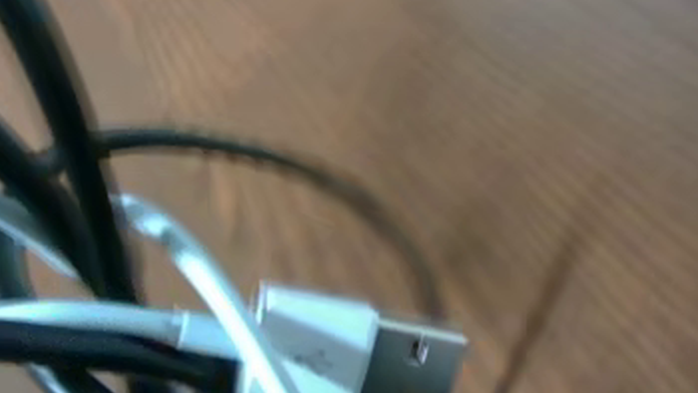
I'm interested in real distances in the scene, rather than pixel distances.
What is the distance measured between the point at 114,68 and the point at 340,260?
0.993 ft

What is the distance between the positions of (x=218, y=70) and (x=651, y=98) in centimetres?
26.5

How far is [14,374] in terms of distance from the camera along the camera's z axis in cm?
32.8

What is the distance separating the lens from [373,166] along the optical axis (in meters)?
0.296

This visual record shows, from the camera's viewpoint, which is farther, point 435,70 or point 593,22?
point 435,70

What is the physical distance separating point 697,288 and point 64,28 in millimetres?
565

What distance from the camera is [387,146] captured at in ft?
0.981

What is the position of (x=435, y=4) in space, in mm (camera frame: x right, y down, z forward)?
(47, -101, 352)

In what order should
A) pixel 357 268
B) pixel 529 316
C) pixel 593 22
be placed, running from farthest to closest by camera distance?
pixel 593 22 → pixel 357 268 → pixel 529 316

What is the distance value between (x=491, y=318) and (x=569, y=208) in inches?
1.99

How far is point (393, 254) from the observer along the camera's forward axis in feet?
0.845

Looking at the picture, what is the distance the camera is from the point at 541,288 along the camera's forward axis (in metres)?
0.217

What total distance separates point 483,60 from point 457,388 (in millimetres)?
161

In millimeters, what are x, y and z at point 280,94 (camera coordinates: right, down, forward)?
(-37, -56, 368)

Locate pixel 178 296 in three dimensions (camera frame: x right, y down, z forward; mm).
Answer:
(-79, 47, 304)

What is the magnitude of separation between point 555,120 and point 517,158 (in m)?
0.023

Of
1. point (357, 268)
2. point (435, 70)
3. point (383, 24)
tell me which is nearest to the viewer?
point (357, 268)

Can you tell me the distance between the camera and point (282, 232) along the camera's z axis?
0.972 feet

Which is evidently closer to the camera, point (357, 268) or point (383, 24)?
point (357, 268)

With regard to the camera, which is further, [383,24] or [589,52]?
[383,24]

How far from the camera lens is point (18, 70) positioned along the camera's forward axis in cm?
58.5

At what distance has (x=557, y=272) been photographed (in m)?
0.217

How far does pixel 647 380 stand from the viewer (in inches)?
7.12
